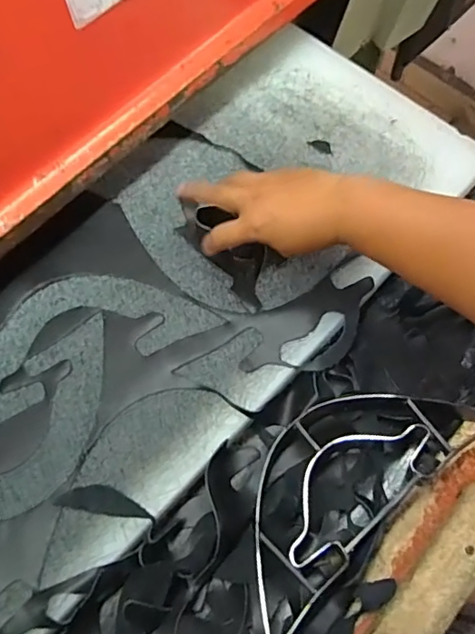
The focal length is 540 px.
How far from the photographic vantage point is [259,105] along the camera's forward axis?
0.631 m

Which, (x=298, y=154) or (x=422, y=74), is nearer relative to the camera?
(x=298, y=154)

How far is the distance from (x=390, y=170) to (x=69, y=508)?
46.8cm

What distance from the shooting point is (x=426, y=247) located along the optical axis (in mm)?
405

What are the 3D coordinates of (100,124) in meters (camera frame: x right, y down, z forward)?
(-0.130, -0.183, 0.519)

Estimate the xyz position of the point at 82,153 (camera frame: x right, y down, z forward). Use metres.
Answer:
(-0.146, -0.153, 0.513)

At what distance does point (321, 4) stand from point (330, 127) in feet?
0.561

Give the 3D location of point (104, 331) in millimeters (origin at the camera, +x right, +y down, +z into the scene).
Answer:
(-127, 15, 520)

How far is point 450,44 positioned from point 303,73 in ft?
4.864

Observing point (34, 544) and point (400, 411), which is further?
point (400, 411)

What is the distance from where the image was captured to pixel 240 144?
606 mm

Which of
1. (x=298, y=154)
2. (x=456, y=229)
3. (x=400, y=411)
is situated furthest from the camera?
(x=298, y=154)

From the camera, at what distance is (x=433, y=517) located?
1.508 feet

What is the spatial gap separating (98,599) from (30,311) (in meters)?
0.270

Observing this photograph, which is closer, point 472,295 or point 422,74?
point 472,295

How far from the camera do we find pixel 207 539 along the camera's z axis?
17.49 inches

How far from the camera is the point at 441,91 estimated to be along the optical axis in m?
1.928

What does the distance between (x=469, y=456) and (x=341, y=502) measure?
5.06 inches

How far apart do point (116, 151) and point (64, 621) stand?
1.369 ft

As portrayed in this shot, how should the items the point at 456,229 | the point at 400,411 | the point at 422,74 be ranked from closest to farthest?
the point at 456,229
the point at 400,411
the point at 422,74

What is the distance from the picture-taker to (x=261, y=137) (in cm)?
61.0

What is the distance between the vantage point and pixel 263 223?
457mm

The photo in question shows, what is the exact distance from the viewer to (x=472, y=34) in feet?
5.663
